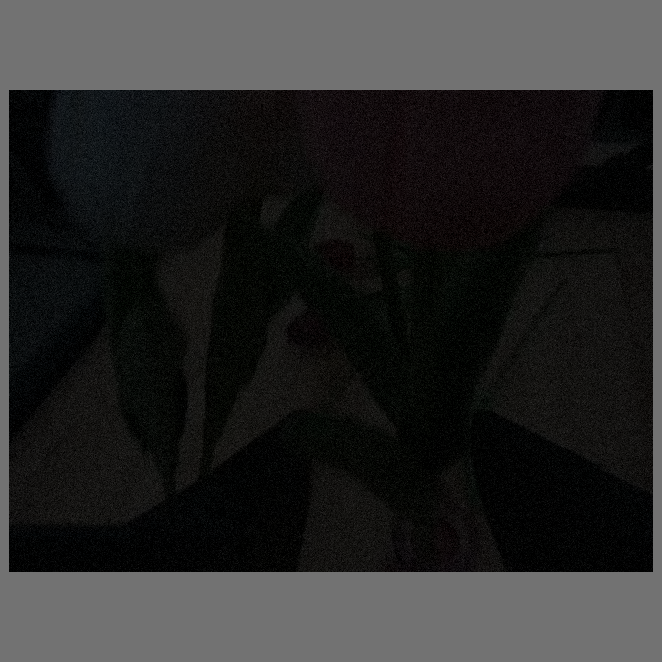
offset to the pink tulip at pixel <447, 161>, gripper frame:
Right 2 mm, up 58 mm, back 28 mm.
